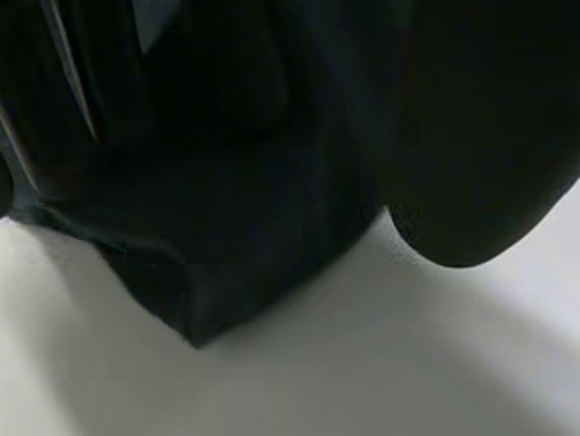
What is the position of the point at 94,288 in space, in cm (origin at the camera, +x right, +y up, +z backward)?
(-5.5, -2.0, -19.5)

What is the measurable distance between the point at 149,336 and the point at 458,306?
7.5 cm

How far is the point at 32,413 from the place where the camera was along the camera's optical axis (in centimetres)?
17.5

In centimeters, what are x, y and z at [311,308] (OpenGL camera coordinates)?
(0.5, -2.2, -17.5)

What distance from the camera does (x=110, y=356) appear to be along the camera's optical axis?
0.180 metres

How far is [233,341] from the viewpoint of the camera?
6.89 inches

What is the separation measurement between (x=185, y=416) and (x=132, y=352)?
0.024 m

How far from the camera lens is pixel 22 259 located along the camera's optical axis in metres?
0.211

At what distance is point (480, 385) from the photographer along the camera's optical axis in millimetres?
159

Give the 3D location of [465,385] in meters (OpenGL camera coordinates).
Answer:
(0.037, -0.036, -0.159)

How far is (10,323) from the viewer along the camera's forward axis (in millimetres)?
197

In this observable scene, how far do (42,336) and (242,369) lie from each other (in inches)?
2.35

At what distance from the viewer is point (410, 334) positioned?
16.7 cm

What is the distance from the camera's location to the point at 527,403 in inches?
6.11

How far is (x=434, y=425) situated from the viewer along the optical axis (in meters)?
0.155
